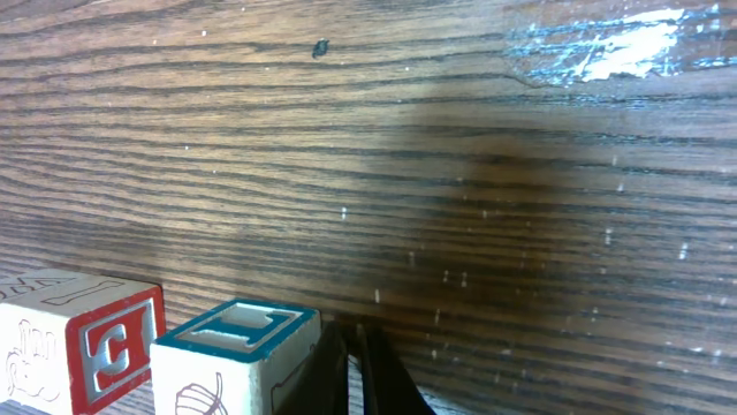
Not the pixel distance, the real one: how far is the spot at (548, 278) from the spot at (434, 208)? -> 0.029 meters.
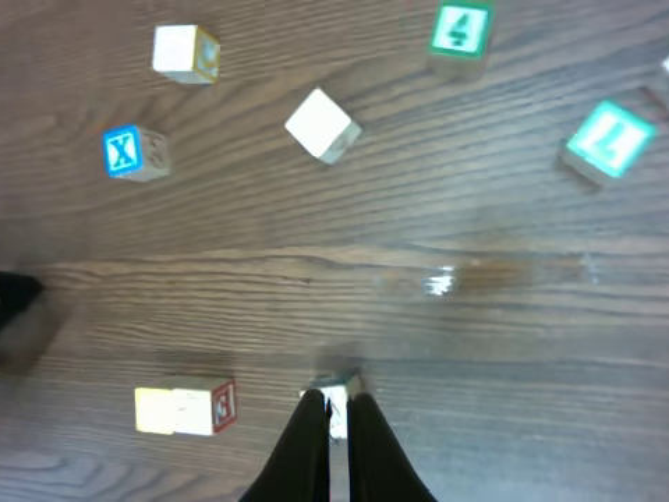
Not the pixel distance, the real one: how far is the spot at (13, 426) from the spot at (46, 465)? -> 0.048 meters.
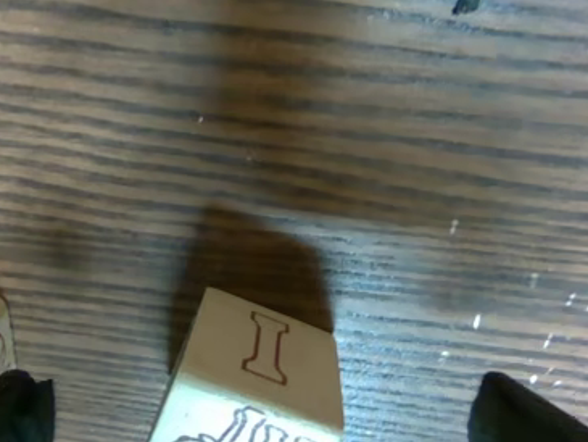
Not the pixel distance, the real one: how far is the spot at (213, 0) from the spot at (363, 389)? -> 0.089 meters.
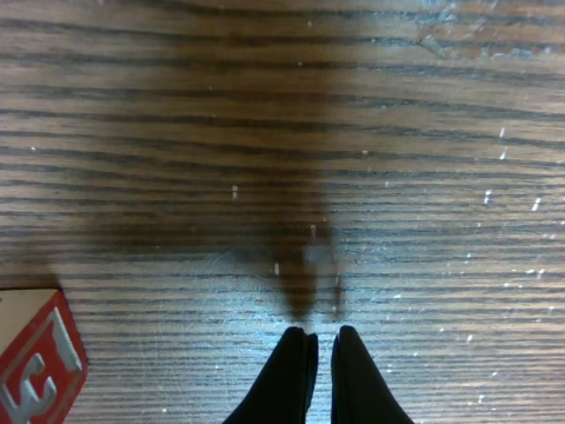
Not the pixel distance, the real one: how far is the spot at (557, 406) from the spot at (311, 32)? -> 0.139 meters.
